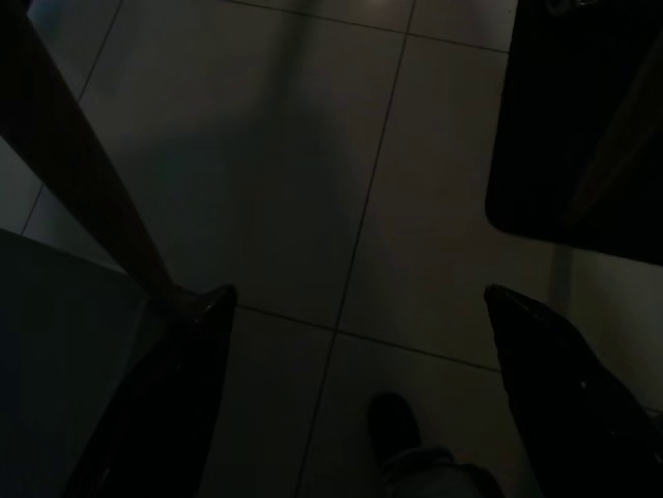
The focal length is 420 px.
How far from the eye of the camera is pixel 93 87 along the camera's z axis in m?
0.83

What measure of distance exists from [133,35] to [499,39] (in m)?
0.74

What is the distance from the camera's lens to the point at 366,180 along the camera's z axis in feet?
2.43

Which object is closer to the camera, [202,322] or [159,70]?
[202,322]

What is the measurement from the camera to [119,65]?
83.5cm

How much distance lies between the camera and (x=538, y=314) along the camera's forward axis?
0.09 meters

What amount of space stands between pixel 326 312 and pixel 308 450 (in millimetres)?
210

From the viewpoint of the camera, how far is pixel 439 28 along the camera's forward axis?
81.4cm

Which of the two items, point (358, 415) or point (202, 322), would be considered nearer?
point (202, 322)

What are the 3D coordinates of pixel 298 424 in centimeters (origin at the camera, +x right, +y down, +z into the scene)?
(-5.0, 27.0, 63.6)

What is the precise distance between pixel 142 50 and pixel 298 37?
323 mm

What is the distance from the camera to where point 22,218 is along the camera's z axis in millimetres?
714

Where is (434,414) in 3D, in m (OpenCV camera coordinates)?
(0.158, 0.251, 0.629)

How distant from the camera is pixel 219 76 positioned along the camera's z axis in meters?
0.83

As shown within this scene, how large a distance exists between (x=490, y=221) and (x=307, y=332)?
14.30 inches

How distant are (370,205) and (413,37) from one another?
365 mm

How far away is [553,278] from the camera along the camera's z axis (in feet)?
2.24

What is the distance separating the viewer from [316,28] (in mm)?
832

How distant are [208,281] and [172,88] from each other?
41.9cm

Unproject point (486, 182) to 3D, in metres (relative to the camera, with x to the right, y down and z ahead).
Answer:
(0.274, -0.120, 0.730)
